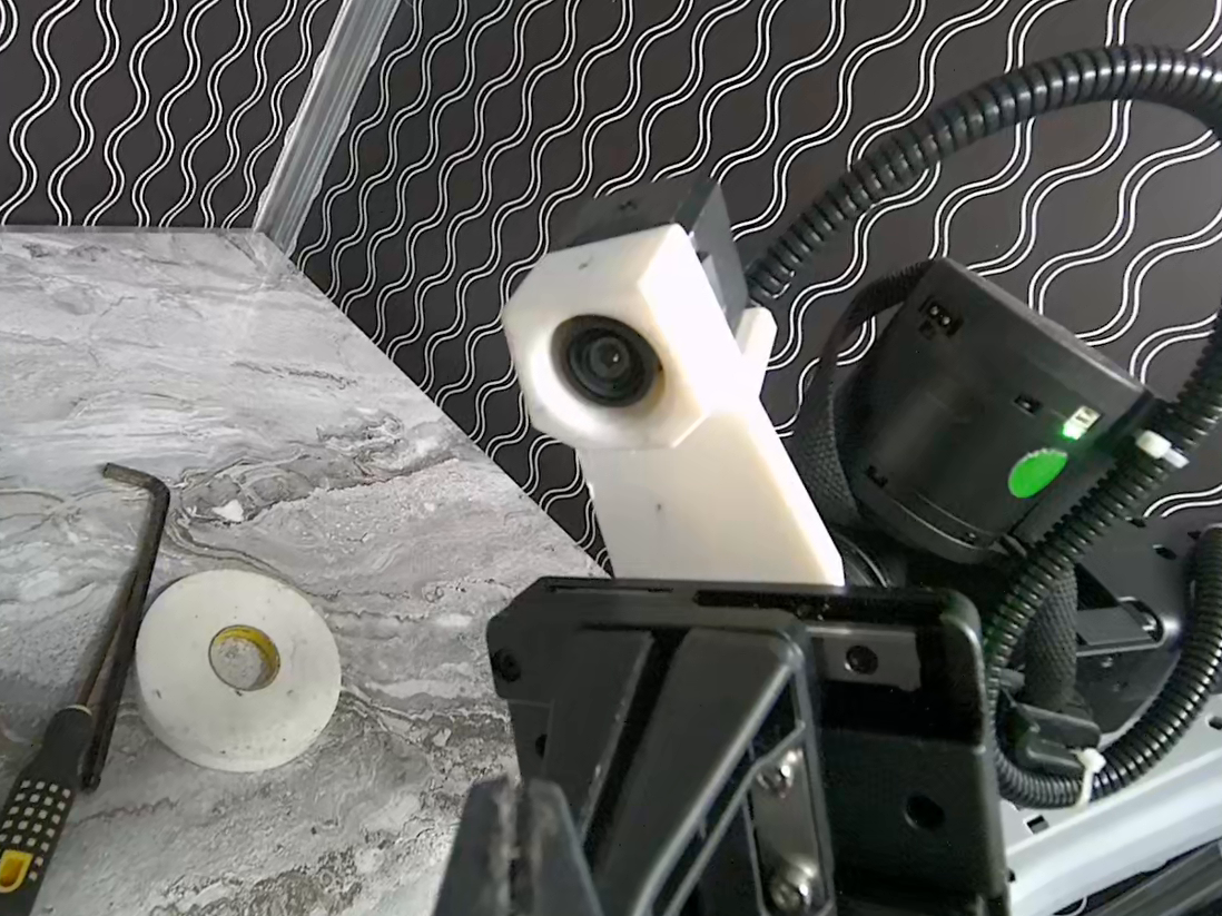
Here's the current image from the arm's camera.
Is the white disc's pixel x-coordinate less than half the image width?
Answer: yes
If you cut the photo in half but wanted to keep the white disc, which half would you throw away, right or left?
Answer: right
